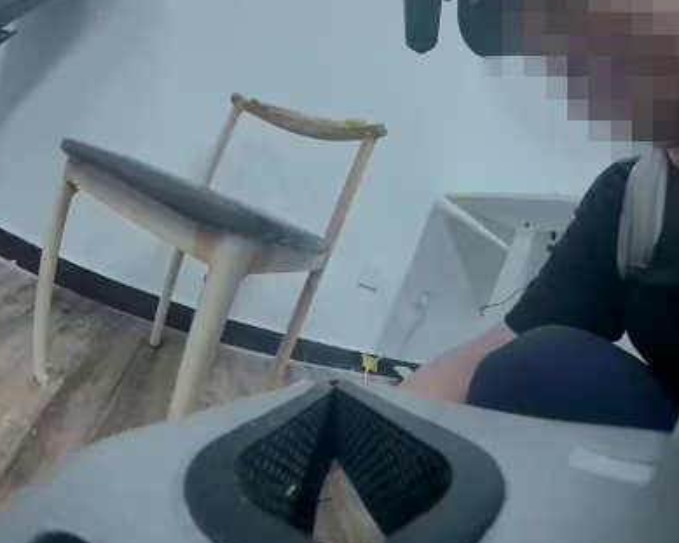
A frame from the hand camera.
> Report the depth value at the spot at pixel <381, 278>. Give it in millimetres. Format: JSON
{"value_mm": 955}
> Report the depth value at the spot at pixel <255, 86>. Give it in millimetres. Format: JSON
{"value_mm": 649}
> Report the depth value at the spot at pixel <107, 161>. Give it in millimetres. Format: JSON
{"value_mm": 210}
